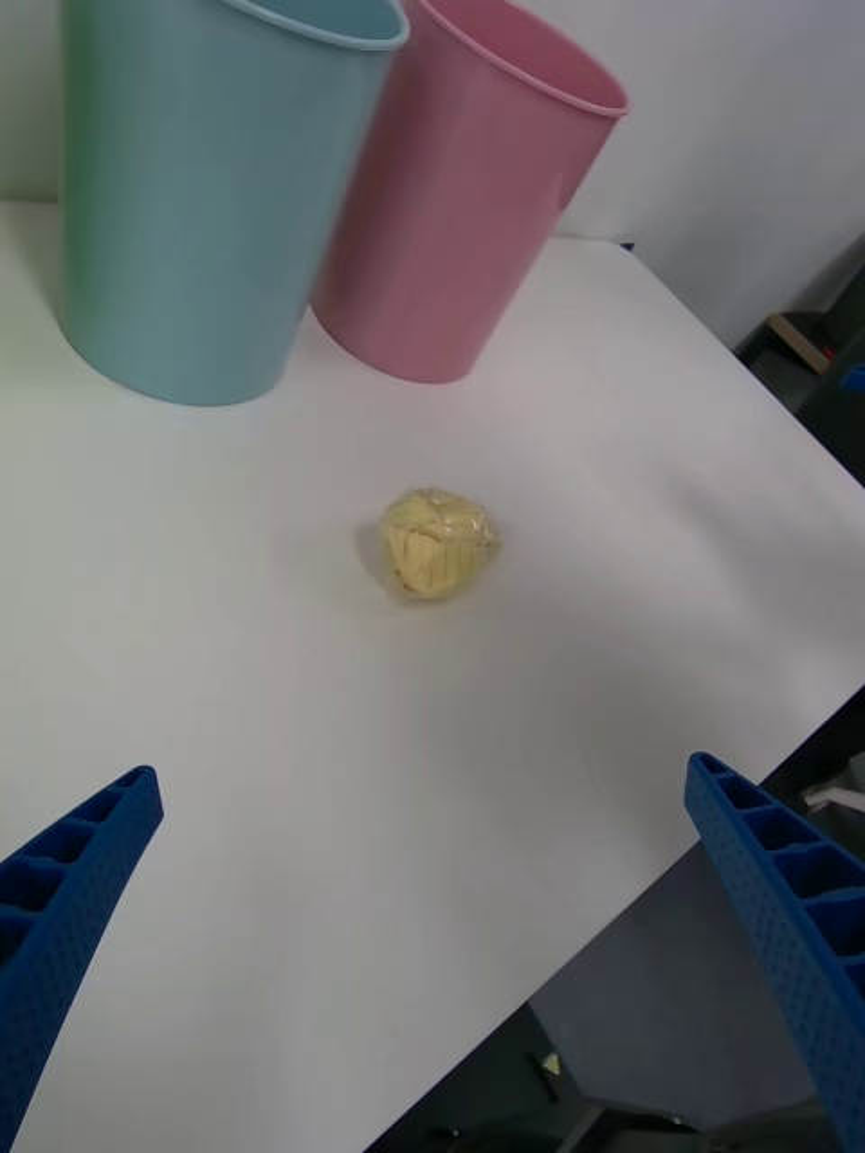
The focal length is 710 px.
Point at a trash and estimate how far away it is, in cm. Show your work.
Location: (435, 544)
Edges: (393, 503), (472, 582)
Size in pixels = sqrt((472 - 393)**2 + (582 - 503)**2) = 112 px
True size ~ 6.6 cm
Distance = focal length * true size / size in pixels = 710 * 6.6 / 112 = 41.8 cm
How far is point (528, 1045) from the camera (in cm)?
92.9
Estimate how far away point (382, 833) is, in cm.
33.6
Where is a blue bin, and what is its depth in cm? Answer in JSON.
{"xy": [206, 182], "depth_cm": 33.8}
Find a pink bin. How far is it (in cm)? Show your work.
Location: (462, 195)
Edges: (340, 344), (538, 17)
Size in pixels = sqrt((538 - 340)**2 + (344 - 17)**2) = 382 px
True size ~ 26.2 cm
Distance = focal length * true size / size in pixels = 710 * 26.2 / 382 = 48.7 cm
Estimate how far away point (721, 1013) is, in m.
1.317
